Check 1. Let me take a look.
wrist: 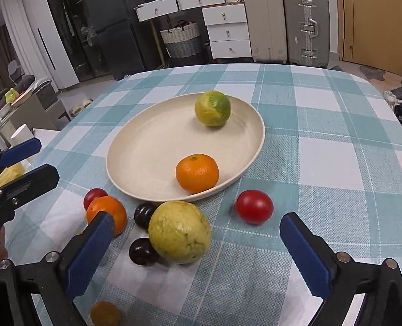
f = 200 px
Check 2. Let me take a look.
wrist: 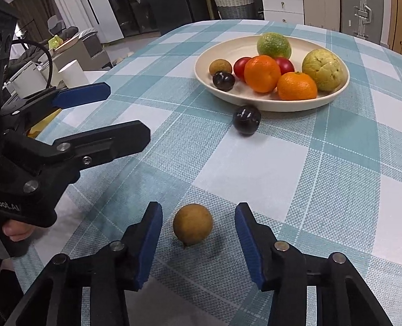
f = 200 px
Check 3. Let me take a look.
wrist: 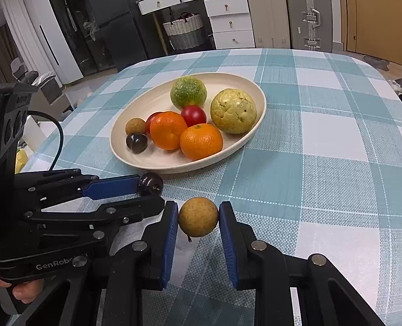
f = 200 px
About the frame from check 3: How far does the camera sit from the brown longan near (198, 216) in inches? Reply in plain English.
Depth: 4 inches.
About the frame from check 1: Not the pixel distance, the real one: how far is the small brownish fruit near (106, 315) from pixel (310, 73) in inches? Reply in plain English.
Roughly 20 inches in a straight line.
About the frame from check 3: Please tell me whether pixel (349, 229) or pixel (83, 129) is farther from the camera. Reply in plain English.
pixel (83, 129)
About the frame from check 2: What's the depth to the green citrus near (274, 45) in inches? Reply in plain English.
I'd estimate 8 inches.
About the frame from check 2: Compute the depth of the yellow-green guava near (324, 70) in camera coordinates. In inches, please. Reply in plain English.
Depth: 6 inches.
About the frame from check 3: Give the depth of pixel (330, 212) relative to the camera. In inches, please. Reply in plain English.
5 inches or so.
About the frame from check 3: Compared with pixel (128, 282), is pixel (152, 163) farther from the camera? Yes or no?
Yes.
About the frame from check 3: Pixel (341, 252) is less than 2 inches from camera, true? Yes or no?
No.
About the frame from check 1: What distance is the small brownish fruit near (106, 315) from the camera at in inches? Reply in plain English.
Close to 4 inches.
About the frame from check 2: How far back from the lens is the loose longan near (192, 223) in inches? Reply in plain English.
Depth: 5 inches.
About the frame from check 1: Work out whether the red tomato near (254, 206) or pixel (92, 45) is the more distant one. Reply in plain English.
Pixel (92, 45), it's more distant.
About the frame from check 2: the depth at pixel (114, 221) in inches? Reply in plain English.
Around 6 inches.
